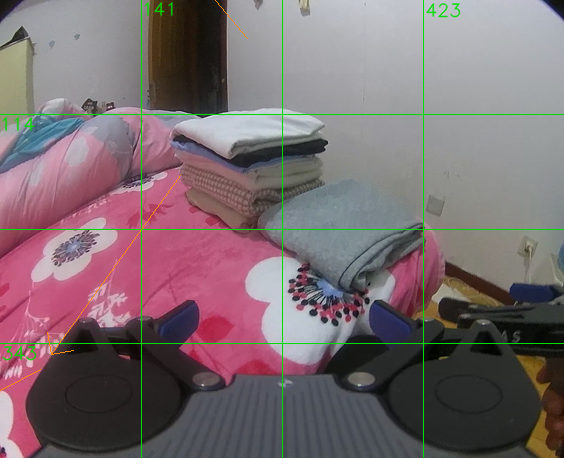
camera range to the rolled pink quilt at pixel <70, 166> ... 58.1 centimetres
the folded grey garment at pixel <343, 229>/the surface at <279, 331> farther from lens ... The folded grey garment at pixel <343, 229>
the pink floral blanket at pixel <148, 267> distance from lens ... 43.7 centimetres
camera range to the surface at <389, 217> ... 48.4 centimetres
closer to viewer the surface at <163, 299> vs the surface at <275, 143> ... The surface at <163, 299>
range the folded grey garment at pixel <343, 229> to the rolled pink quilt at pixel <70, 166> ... 79.5 centimetres
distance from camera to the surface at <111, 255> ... 47.0 centimetres
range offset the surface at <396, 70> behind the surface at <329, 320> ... 63.5 centimetres
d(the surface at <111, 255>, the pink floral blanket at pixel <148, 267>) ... 12.1 centimetres
